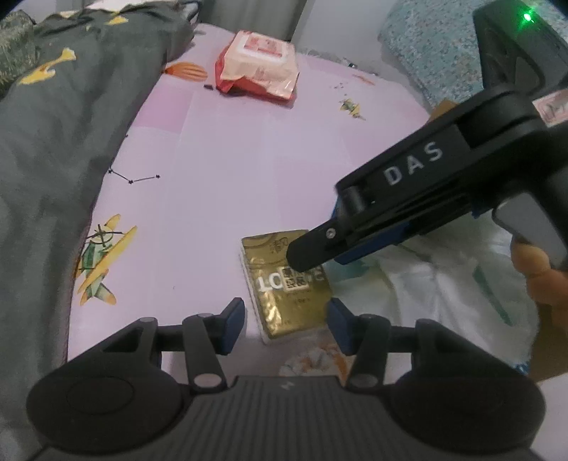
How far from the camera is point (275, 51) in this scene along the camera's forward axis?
32.1 cm

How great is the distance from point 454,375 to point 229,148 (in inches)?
10.08

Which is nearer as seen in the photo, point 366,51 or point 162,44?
point 162,44

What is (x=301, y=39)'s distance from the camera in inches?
62.33

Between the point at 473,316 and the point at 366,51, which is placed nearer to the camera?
the point at 473,316

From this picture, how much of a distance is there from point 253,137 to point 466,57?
1380 millimetres

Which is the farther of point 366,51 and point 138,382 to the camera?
point 366,51

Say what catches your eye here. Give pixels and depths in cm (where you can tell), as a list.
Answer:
- grey quilt [60,142]
- gold foil tissue pack [289,284]: 15.7 cm
- pink bedsheet [220,170]: 22.9 cm

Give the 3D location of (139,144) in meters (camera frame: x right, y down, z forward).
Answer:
(-0.138, -0.093, 0.210)

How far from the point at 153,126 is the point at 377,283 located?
254mm

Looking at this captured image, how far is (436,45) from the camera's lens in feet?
3.295

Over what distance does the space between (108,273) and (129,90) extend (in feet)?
0.667

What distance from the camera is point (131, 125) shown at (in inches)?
8.52

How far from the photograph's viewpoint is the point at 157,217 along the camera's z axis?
0.183 meters

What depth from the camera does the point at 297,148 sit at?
287 mm

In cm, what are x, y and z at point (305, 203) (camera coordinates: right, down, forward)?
(1.8, -3.7, 24.6)

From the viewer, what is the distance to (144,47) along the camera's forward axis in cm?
23.7

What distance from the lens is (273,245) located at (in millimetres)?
167
